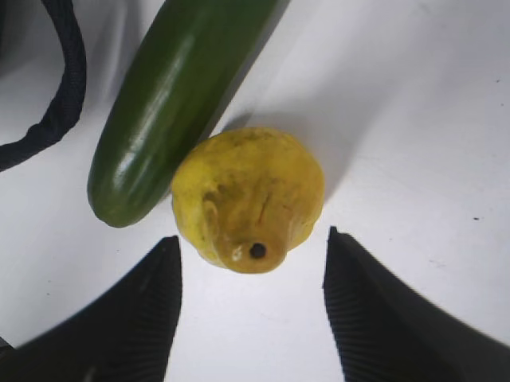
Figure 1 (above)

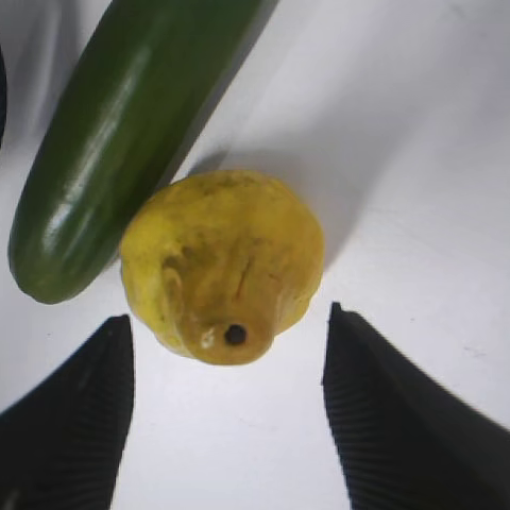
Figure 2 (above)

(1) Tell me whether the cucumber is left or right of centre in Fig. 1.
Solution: left
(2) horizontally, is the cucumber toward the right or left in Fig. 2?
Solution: left
